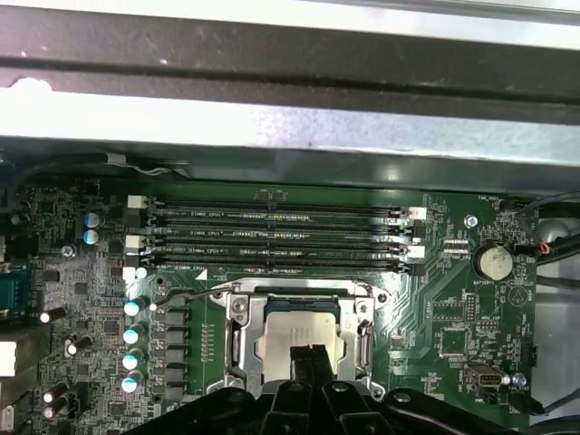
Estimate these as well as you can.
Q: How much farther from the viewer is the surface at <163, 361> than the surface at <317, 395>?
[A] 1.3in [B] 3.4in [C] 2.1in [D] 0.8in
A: B
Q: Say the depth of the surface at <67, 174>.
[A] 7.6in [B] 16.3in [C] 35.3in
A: A
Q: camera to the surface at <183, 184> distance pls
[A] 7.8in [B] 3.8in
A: A
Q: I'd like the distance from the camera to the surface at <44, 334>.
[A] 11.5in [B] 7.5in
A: B
